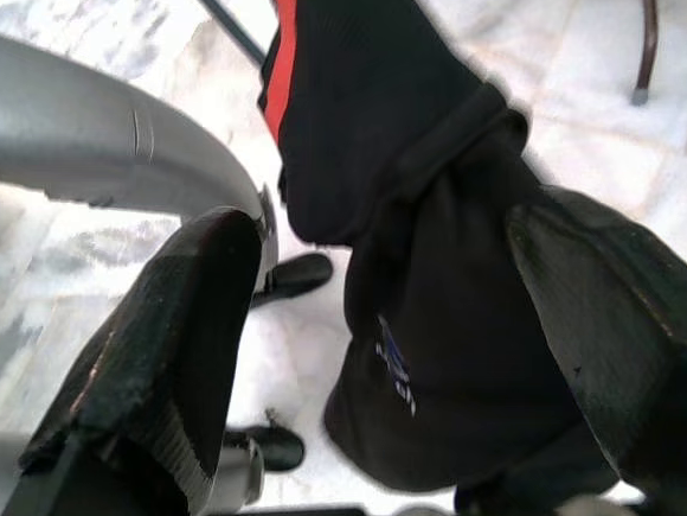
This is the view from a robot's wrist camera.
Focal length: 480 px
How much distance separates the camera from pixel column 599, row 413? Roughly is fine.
Pixel column 599, row 413 sits 7 cm from the camera.
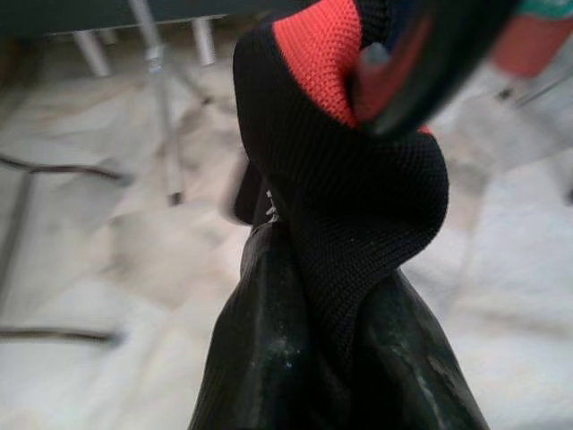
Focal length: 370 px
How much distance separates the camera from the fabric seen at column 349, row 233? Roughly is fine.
The fabric seen at column 349, row 233 sits 6 cm from the camera.
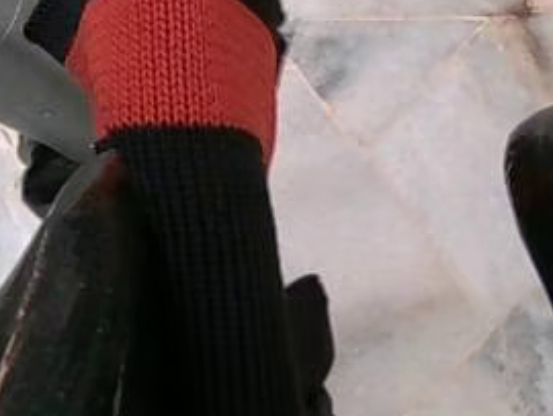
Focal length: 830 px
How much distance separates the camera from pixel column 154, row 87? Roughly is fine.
Pixel column 154, row 87 sits 8 cm from the camera.
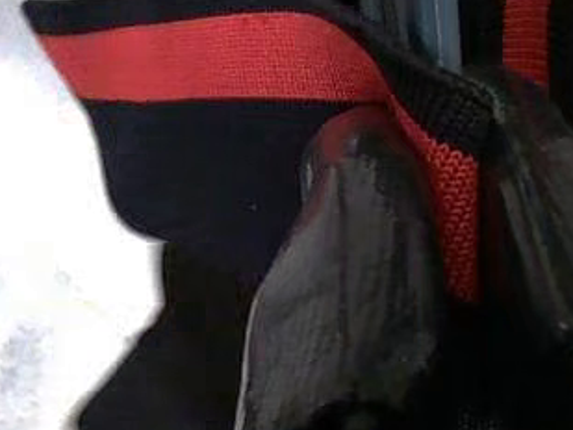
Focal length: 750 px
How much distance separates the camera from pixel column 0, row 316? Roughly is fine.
Pixel column 0, row 316 sits 77 cm from the camera.
